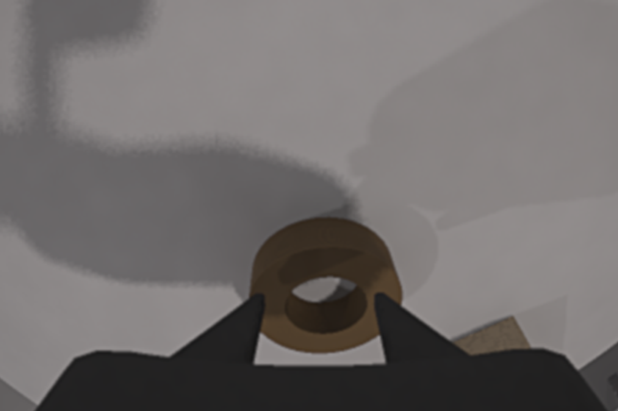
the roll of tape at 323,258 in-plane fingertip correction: 1 millimeter to the right and 13 millimeters up
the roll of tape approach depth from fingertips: 7 millimeters
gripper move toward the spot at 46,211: 118 millimeters to the left, 23 millimeters up and 17 millimeters forward
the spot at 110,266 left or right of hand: left
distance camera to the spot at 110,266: 152 millimeters
